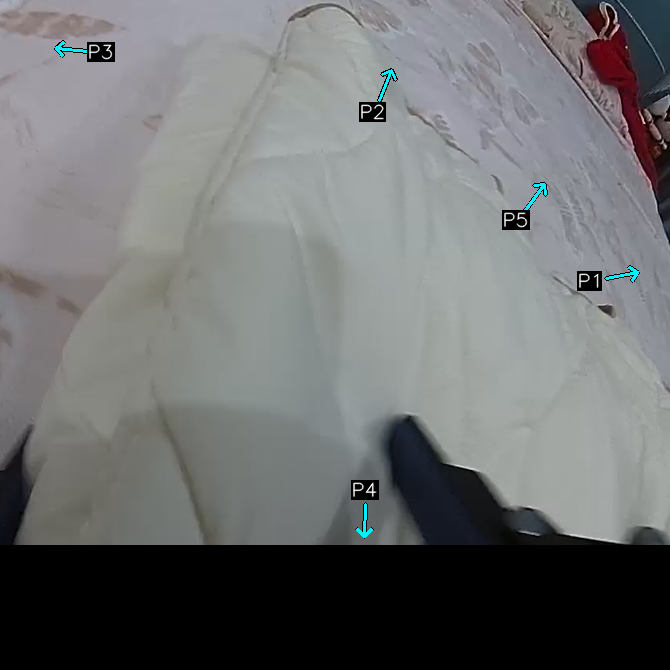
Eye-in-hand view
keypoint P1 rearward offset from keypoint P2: 13.0 inches.
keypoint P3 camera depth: 6.0 inches.
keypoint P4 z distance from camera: 4.6 inches.
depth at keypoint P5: 18.2 inches.
